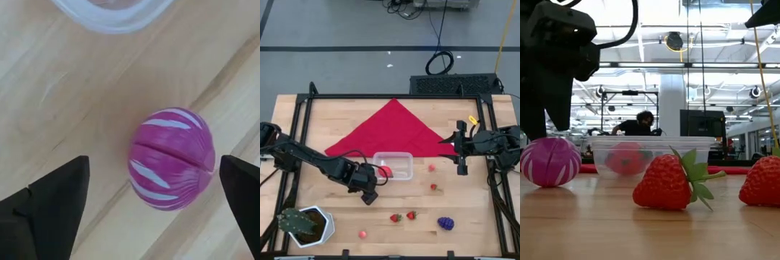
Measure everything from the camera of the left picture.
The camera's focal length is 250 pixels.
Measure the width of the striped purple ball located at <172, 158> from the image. Approx. 43 mm
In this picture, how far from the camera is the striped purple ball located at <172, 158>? Approx. 112 mm
